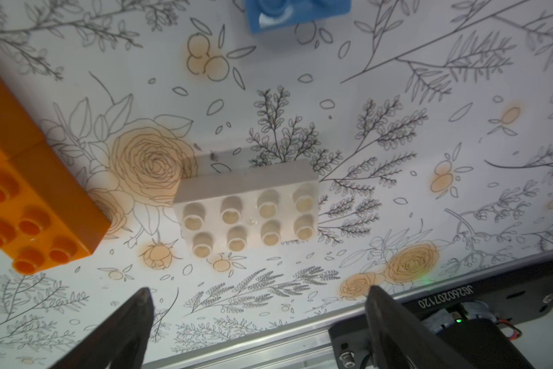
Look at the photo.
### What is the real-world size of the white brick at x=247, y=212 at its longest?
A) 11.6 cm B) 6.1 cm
B

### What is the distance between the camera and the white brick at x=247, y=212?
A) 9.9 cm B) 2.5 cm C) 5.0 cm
A

